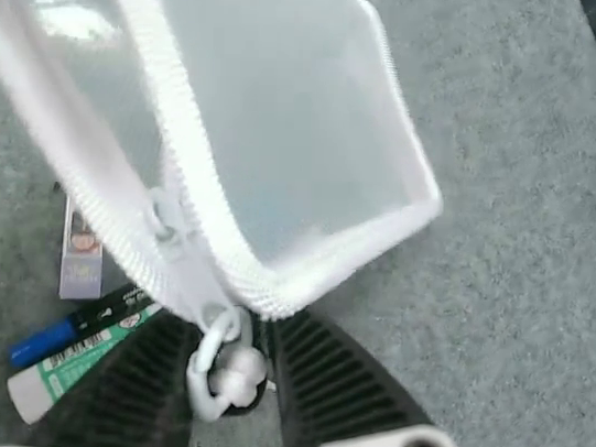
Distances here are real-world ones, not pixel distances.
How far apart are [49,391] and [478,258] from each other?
9.22 inches

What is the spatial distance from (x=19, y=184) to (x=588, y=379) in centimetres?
34.0

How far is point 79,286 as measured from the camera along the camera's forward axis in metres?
0.20

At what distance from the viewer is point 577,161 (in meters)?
0.34

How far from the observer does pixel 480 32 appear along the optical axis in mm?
322

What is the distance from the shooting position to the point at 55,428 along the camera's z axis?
78 mm

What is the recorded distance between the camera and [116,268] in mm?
218

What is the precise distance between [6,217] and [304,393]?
166 millimetres

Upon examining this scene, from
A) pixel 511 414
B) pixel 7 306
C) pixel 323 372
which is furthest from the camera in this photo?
pixel 511 414

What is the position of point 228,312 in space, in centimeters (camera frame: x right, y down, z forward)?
(-1.5, 1.9, 10.8)

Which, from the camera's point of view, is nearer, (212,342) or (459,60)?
(212,342)

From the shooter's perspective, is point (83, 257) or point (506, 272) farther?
point (506, 272)

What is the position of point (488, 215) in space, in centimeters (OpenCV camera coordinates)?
(11.3, -0.5, 30.7)

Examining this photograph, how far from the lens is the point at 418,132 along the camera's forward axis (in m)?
0.29

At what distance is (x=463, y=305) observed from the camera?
291 millimetres

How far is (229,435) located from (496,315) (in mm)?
169

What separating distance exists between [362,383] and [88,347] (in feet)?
0.47

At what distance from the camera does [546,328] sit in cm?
31.4

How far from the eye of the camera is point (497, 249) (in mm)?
307

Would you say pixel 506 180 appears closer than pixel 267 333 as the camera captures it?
No

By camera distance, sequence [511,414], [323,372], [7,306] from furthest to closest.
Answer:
[511,414], [7,306], [323,372]

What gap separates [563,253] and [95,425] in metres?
0.32

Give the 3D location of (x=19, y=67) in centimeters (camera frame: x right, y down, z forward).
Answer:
(-5.8, -3.3, 10.2)
